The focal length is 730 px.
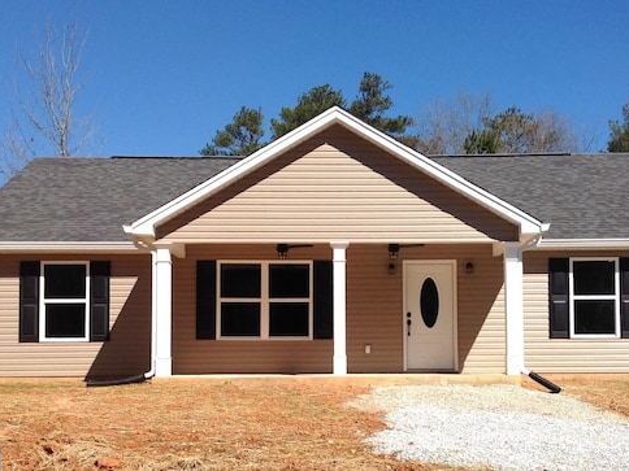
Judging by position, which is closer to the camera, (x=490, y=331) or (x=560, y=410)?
(x=560, y=410)

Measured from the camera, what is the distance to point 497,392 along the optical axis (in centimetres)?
1072

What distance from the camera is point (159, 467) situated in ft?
21.3

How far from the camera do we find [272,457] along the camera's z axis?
6918 mm

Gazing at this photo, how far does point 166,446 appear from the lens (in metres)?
7.22

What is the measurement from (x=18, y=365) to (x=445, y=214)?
806 cm

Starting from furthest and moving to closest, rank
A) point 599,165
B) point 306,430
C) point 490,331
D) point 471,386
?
point 599,165, point 490,331, point 471,386, point 306,430

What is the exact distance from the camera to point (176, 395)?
10.6 meters

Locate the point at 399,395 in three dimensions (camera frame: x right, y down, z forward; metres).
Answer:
(1.23, 2.31, 10.56)

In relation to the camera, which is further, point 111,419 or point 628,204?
point 628,204

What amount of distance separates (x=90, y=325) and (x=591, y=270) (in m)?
9.22

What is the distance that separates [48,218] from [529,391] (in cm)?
926

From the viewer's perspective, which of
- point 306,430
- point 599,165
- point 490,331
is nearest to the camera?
point 306,430

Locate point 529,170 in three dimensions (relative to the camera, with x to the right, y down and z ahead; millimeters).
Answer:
(4909, -1484, 16540)

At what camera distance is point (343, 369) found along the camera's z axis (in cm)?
1176

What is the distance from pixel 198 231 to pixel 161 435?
451 centimetres

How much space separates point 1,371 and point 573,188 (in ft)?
38.6

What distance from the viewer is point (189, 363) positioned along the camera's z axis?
13.5 m

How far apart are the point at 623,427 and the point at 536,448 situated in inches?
73.3

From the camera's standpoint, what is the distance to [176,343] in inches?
531

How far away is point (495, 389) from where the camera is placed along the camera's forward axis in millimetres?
10948

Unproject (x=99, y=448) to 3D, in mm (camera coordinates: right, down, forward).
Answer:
(-2051, 2035, 7094)
